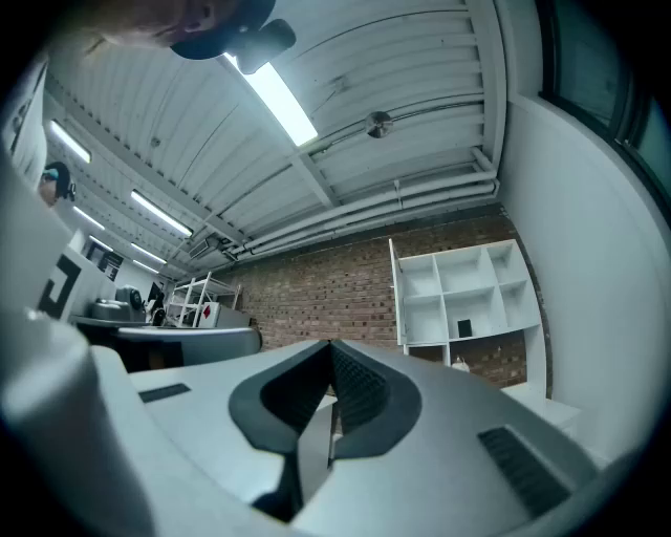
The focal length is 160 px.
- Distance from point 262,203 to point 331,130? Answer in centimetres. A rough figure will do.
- 136 centimetres
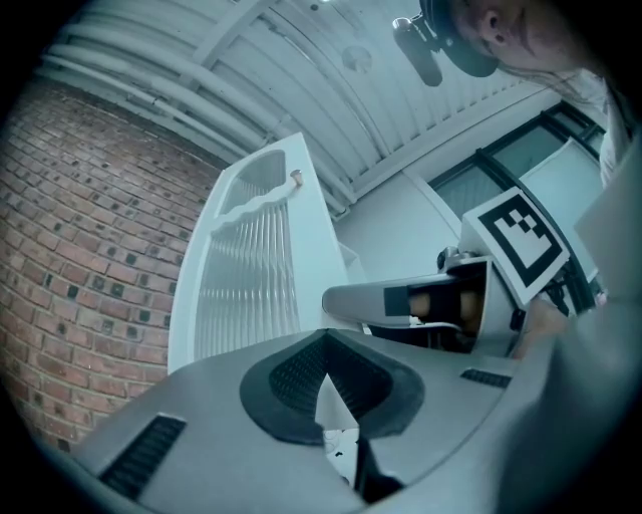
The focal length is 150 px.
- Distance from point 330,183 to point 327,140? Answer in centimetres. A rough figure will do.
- 48 centimetres
